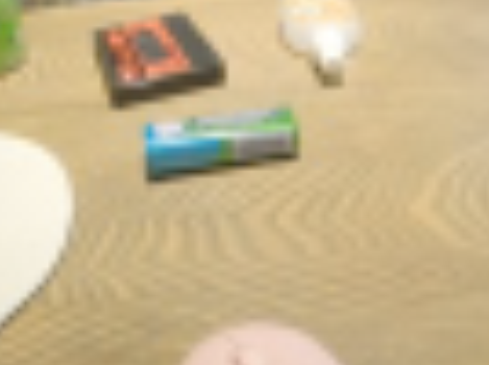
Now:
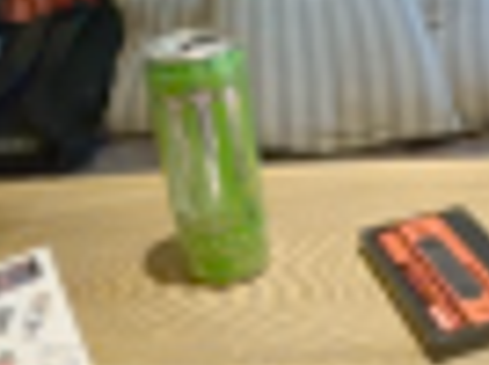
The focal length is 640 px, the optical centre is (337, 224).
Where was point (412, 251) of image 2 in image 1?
[126, 40]
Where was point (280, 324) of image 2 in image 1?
[16, 96]
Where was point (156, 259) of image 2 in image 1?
out of view
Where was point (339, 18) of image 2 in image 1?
out of view
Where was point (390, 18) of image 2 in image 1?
out of view
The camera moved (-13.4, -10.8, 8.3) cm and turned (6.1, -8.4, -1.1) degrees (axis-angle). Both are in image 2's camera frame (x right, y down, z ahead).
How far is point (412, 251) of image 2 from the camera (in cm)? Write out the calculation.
Same point in image 1: (126, 40)
Lens distortion: too large to triangulate
Depth ≈ 39.2 cm
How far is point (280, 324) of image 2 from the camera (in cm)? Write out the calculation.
Same point in image 1: (16, 96)
Lens distortion: too large to triangulate
Depth ≈ 36.7 cm
